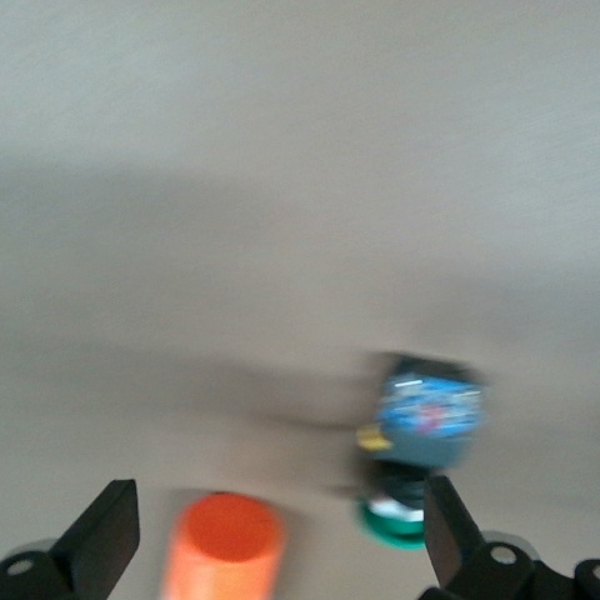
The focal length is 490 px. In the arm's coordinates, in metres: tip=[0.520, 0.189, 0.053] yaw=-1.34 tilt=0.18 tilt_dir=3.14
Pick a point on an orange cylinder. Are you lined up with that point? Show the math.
Orange cylinder: at (224, 550)
Spot straight below the gripper: (297, 402)
Offset right in the image ~ -0.030 m
Offset up in the image ~ -0.054 m
Image right, in the arm's axes = (cos(yaw), sin(yaw)) = (cos(-1.34), sin(-1.34)) = (0.229, -0.973)
Image up, in the arm's axes = (-sin(yaw), cos(yaw)) = (0.973, 0.229)
Move = offset right * image right + offset up * image up = -0.030 * (0.229, -0.973) + (-0.054) * (0.973, 0.229) = (-0.059, 0.017) m
New position = tip + move = (0.520, 0.189) + (-0.059, 0.017) = (0.461, 0.206) m
Distance to move = sqrt((-0.059)**2 + 0.017**2) = 0.061 m
Lined up (within 0.02 m)? 0.061 >= 0.02, so no
